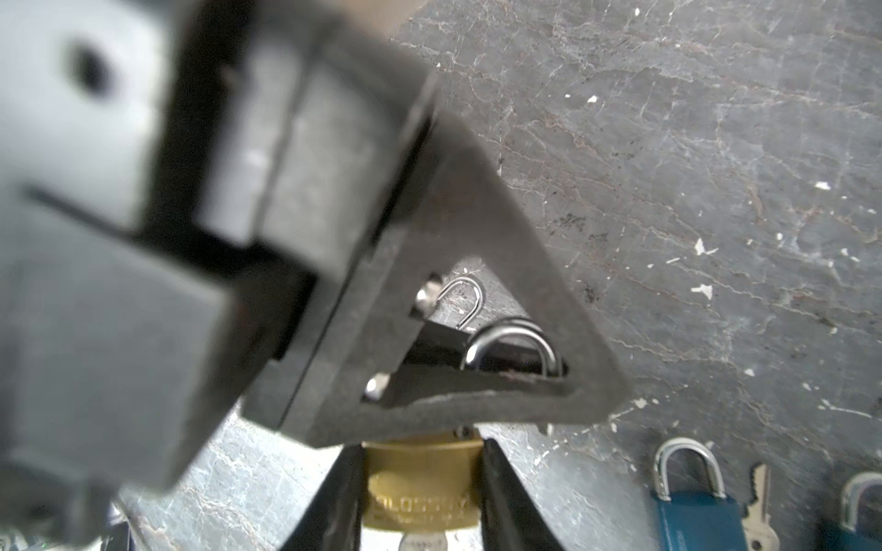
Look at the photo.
Which horizontal direction in the camera image points from the key located at [760, 475] toward the brass-gold padlock located at [421, 471]: left or right?
Left.
In the picture, if the key located at [760, 475] slid a little to the right, would the sideways gap between the key located at [760, 475] and the brass-gold padlock located at [421, 471] widen?
Yes.
If the brass-gold padlock located at [421, 471] and the key located at [760, 475] were towed in a line straight toward the camera, would the brass-gold padlock located at [421, 471] be in front?
Yes.
